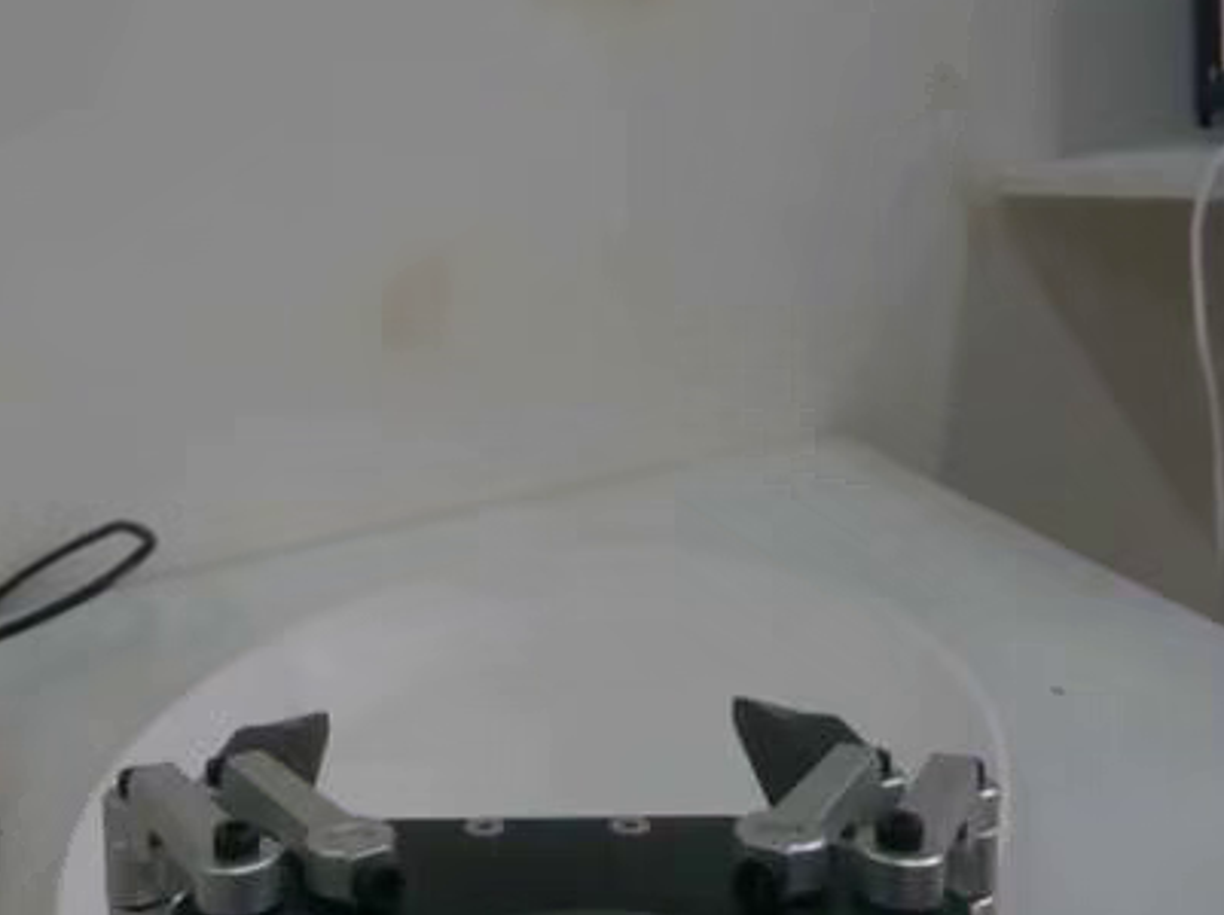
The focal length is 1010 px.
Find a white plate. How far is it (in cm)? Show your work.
Location: (523, 684)
Endpoints: (202, 685), (968, 677)
Apparent span = sqrt((968 - 202)^2 + (685 - 677)^2) = 766 px
True span: about 30.7 cm
Depth = focal length * true span / apparent span = 1010 * 30.7 / 766 = 40.5 cm
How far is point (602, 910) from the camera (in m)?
0.14
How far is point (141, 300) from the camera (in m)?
0.60
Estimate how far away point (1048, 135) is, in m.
0.67
